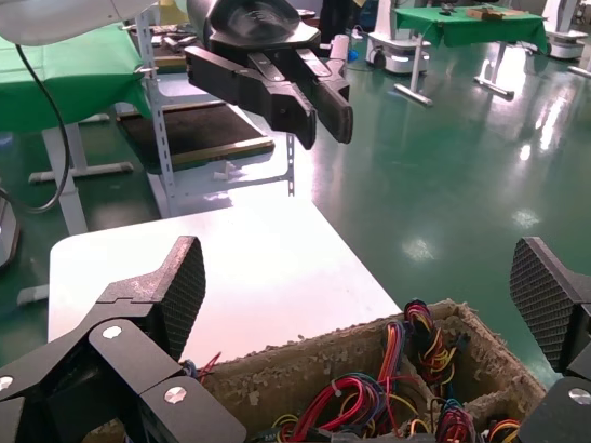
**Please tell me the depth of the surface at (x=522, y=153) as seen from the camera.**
288.0 cm from the camera.

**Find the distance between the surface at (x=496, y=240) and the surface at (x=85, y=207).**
They're about 195.6 cm apart.

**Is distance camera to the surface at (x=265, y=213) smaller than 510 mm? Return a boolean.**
false

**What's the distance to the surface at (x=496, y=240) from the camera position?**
Close to 215.7 cm.

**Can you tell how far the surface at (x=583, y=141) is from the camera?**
About 301.4 cm.

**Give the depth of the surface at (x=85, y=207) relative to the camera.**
Maybe 231.5 cm.

